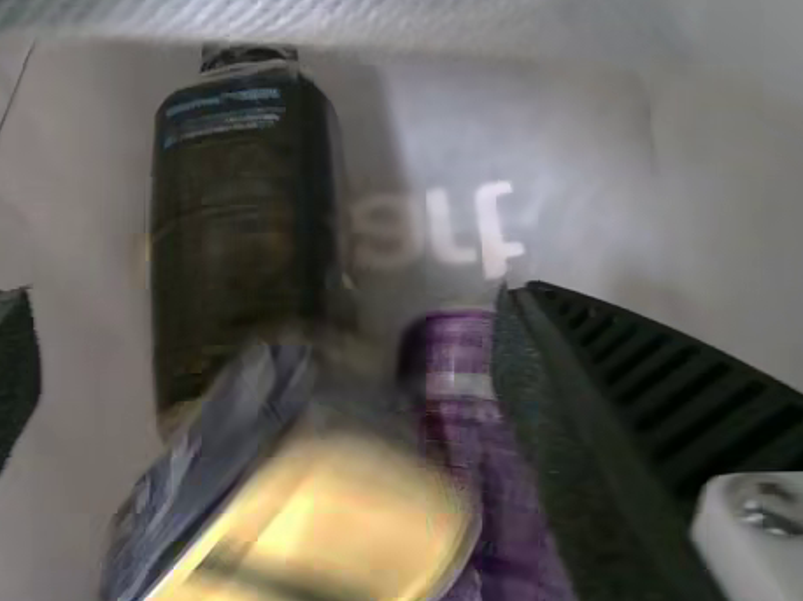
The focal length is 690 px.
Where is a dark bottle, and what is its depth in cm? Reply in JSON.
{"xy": [244, 226], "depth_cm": 21.2}
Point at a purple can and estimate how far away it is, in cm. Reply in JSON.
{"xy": [497, 542], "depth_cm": 16.2}
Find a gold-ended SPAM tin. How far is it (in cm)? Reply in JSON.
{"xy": [305, 542], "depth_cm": 13.8}
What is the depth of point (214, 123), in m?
0.23
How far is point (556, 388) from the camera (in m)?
0.09
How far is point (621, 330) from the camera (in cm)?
9.6
